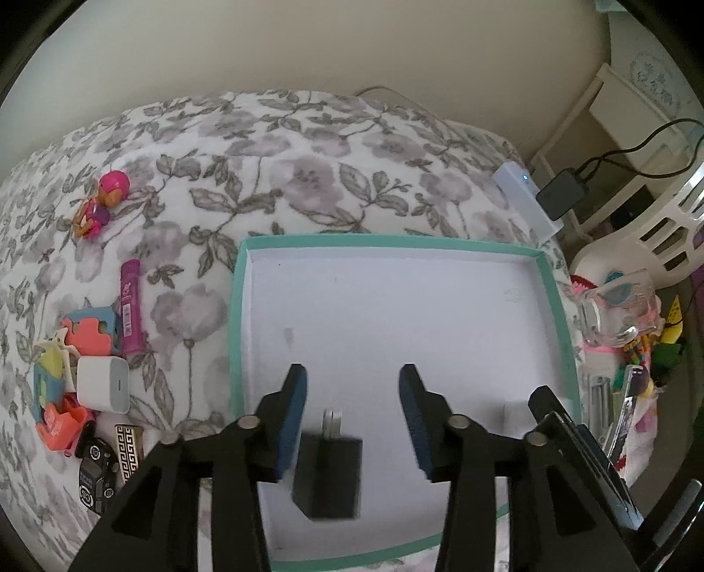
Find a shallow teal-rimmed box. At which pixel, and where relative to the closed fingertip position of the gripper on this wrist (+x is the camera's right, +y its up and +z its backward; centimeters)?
(236,308), offset (-7.4, 3.1, -3.4)

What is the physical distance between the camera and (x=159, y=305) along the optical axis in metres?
0.180

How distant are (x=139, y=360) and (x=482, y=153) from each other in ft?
1.585

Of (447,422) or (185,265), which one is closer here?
(447,422)

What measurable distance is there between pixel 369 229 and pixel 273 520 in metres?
0.251

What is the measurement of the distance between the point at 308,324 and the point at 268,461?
0.132 m

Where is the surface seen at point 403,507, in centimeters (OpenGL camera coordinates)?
(3.9, -15.4, -15.8)

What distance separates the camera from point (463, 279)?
0.234m

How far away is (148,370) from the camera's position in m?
0.161

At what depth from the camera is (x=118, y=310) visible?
0.169 metres

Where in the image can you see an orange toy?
(60, 425)

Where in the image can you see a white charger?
(104,383)

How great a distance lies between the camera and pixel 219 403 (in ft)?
0.544

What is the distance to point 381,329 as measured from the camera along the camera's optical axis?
20.3cm

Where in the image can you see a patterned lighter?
(129, 449)

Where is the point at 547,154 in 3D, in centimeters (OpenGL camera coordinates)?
(39.9, 30.0, -37.9)

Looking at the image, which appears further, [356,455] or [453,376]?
[453,376]

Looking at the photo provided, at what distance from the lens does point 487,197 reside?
29.1 centimetres

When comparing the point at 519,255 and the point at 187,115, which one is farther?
the point at 187,115

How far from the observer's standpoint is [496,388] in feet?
0.668

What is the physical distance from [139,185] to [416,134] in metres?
0.354

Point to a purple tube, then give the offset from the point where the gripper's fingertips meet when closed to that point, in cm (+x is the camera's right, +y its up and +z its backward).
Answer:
[131,308], offset (-17.5, 3.0, -3.4)

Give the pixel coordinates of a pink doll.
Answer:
(99, 205)
